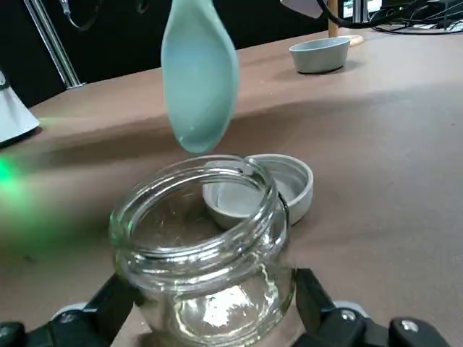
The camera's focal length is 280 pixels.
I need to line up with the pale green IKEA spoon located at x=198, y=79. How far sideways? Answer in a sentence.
My estimate is 0.7 inches left.
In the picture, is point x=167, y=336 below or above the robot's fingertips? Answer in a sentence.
Point x=167, y=336 appears below the robot's fingertips in the picture.
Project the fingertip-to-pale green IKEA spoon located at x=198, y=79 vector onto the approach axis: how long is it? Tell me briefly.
2.9 inches forward.
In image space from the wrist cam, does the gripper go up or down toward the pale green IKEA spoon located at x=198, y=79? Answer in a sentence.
Shift up.
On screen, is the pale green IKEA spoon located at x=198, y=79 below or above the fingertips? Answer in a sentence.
The pale green IKEA spoon located at x=198, y=79 appears above the fingertips in the picture.
